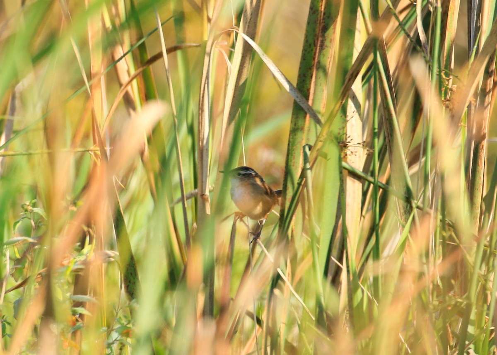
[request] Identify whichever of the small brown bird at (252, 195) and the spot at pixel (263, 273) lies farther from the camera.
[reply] That's the small brown bird at (252, 195).
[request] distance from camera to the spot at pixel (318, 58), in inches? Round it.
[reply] Looks like 25 inches.
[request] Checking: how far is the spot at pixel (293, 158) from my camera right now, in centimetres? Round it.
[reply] 65 centimetres.
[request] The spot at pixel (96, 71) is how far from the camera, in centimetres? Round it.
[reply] 69 centimetres, roughly.
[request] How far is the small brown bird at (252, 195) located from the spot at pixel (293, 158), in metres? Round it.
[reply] 0.29 metres
